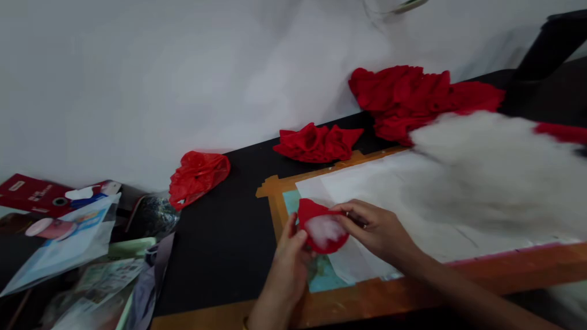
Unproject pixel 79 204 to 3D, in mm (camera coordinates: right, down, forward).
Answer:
(-844, 210, 647)

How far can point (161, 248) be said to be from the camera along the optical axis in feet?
1.452

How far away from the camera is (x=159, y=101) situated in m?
0.554

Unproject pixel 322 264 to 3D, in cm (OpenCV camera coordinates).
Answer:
(5.2, 24.4, 37.0)

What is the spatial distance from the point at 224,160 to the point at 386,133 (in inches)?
19.97

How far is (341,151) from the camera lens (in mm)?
507

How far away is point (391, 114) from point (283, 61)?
1.140ft

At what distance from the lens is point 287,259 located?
27.2 centimetres

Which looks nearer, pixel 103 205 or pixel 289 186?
pixel 289 186

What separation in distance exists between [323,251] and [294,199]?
0.181 meters

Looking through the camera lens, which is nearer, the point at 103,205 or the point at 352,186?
the point at 352,186

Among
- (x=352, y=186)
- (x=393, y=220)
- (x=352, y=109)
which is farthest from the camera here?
(x=352, y=109)

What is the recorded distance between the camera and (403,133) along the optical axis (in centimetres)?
46.1

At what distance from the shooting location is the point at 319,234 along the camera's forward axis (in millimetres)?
314

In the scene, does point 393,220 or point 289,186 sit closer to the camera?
point 393,220

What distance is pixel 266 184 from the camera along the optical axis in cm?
53.8

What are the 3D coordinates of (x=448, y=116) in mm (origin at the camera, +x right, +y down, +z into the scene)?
(340, -144, 426)

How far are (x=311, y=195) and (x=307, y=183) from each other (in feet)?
0.162

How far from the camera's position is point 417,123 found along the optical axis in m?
0.452

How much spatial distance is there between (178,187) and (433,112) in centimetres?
79.1

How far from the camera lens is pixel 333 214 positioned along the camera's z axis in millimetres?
311

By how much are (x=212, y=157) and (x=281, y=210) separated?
341 millimetres

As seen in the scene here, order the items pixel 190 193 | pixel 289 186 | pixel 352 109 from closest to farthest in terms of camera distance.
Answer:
1. pixel 289 186
2. pixel 190 193
3. pixel 352 109
